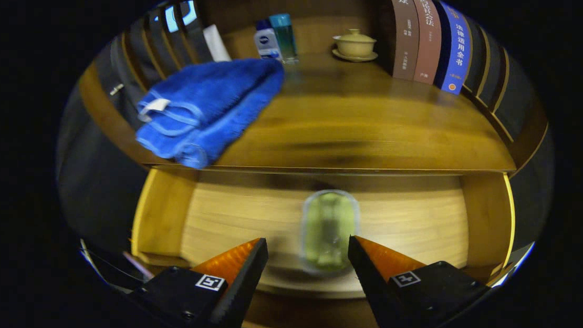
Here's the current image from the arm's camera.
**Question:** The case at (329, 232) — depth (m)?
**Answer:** Roughly 0.201 m

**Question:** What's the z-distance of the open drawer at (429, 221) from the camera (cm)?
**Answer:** Roughly 17.1 cm

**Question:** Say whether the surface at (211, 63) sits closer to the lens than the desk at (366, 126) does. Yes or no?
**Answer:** No

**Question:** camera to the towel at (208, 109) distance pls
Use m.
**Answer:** Roughly 0.140 m

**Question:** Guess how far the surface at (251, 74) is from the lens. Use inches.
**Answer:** Roughly 6.6 in

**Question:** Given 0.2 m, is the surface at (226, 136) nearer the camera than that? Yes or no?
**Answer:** Yes

